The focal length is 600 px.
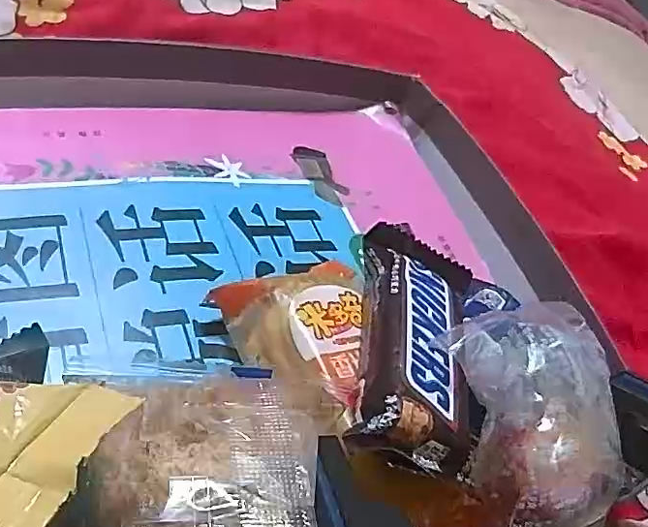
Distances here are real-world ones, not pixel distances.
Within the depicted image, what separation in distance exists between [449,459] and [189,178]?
0.15 m

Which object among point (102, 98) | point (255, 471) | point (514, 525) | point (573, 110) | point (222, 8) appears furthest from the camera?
point (573, 110)

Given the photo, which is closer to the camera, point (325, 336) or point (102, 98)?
point (325, 336)

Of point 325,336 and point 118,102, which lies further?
point 118,102

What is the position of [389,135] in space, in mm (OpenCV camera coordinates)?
(35, -65, 300)

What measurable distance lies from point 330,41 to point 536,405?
10.55 inches

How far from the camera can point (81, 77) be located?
235mm

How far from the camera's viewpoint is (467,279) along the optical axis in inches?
7.37

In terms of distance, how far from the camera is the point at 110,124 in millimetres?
235

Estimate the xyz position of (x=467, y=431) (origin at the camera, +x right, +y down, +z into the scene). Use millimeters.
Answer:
(38, 42, 146)

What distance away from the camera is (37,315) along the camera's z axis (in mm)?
164

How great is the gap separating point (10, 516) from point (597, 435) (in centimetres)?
13.7

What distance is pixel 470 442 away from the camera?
145mm

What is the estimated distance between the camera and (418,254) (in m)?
0.19

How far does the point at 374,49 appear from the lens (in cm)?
35.9

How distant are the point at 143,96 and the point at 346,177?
9.8 centimetres

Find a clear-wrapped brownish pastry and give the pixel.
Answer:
[205,507]

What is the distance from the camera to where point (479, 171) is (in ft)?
0.92
